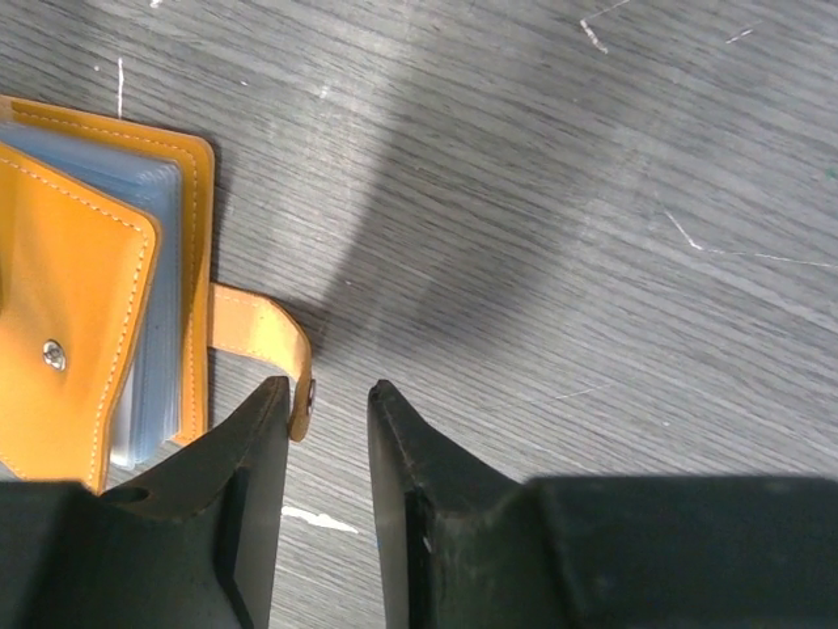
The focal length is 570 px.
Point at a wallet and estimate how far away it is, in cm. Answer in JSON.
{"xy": [59, 239], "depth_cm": 13.3}
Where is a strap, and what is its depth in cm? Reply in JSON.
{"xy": [255, 330], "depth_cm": 16.6}
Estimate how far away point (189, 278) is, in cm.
15.7
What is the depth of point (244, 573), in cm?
7.9
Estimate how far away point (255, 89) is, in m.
0.13
